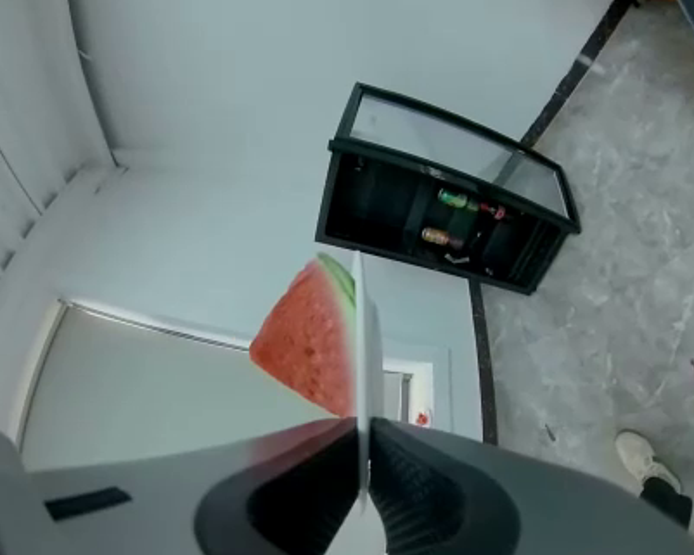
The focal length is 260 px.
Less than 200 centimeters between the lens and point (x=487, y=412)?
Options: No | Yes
Yes
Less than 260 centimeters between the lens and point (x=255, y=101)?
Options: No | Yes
Yes
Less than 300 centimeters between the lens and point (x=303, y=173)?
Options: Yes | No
Yes
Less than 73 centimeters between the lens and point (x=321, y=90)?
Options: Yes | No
No
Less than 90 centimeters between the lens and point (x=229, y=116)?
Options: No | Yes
No
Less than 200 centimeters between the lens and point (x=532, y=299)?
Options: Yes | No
Yes
